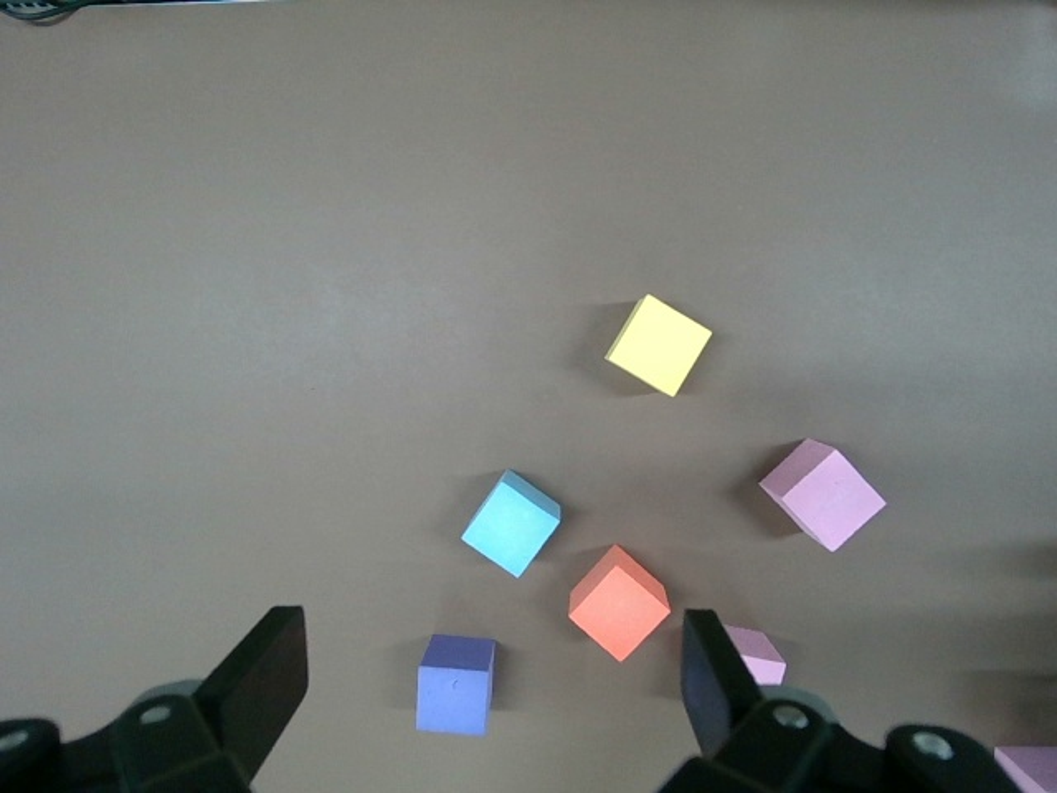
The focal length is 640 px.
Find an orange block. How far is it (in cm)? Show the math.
Position in the image: (618, 603)
Endpoints: (587, 575), (650, 632)
Size in pixels = √((650 - 587)² + (632 - 575)²) = 85 px
Actual size ≈ 7.0 cm
Distance from the camera = focal length × actual size / size in pixels = 640 × 7.0 / 85 = 52.7 cm
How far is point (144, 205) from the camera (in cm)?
58.0
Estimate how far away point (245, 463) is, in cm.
59.9
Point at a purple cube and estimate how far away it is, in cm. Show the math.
Position in the image: (456, 668)
Endpoints: (419, 681), (491, 688)
Size in pixels = √((491 - 419)² + (688 - 681)²) = 72 px
Actual size ≈ 6.3 cm
Distance from the camera = focal length × actual size / size in pixels = 640 × 6.3 / 72 = 56.0 cm
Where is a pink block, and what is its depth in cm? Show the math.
Position in the image: (816, 486)
Endpoints: (787, 456), (857, 529)
Size in pixels = √((857 - 787)² + (529 - 456)²) = 101 px
Actual size ≈ 8.1 cm
Distance from the camera = focal length × actual size / size in pixels = 640 × 8.1 / 101 = 51.3 cm
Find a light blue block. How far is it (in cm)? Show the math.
Position in the image: (519, 516)
Endpoints: (484, 503), (542, 544)
Size in pixels = √((542 - 484)² + (544 - 503)²) = 71 px
Actual size ≈ 5.9 cm
Distance from the camera = focal length × actual size / size in pixels = 640 × 5.9 / 71 = 53.2 cm
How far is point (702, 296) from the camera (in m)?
0.57
